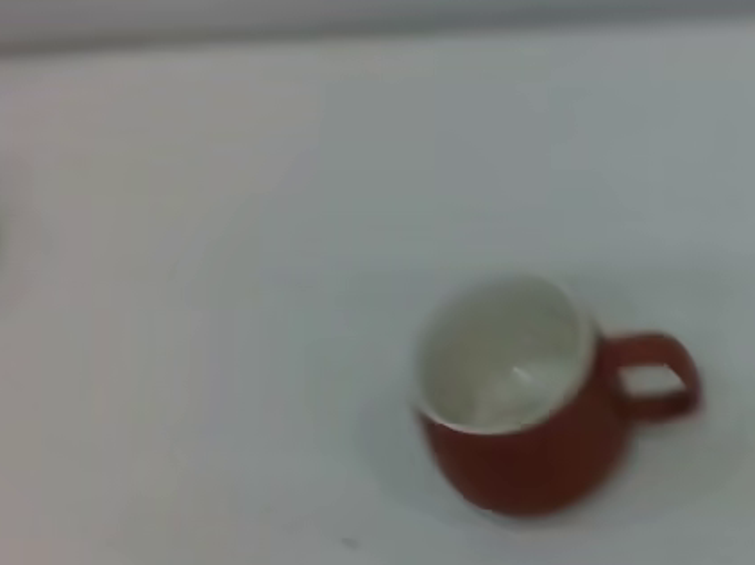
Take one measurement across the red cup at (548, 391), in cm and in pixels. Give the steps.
Real size: about 9.7 cm
Endpoints: (469, 291), (611, 470)
Apparent size = sqrt((611 - 469)^2 + (470 - 291)^2) = 228 px
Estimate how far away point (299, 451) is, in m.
0.526
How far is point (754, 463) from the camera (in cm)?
47.5
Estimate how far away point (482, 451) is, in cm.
41.8
